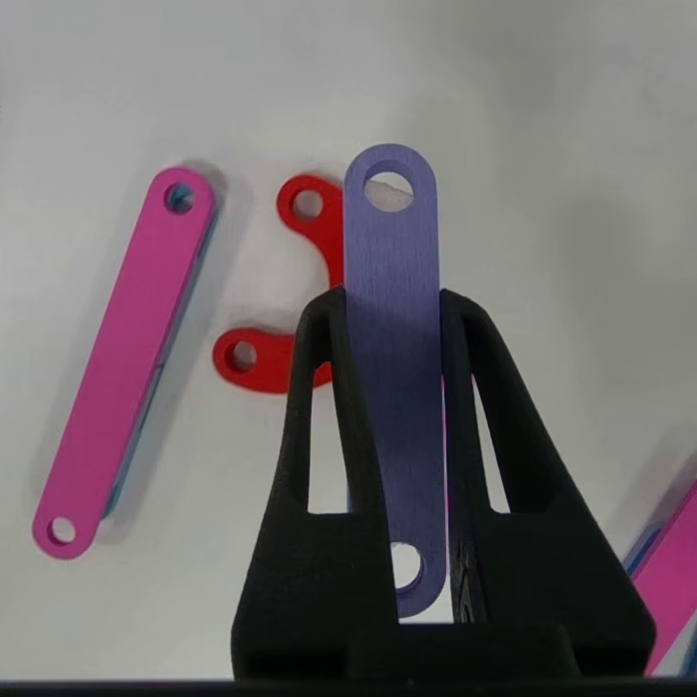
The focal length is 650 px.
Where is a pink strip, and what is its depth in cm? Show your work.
Location: (160, 261)
Opposite edges: (57, 556), (192, 171)
Size in the image = sqrt((192 - 57)^2 + (556 - 171)^2) = 408 px
True size ≈ 13.1 cm
Distance = focal length * true size / size in the image = 650 * 13.1 / 408 = 20.9 cm
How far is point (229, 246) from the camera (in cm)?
20.5
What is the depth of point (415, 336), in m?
0.123
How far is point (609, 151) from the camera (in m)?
0.193
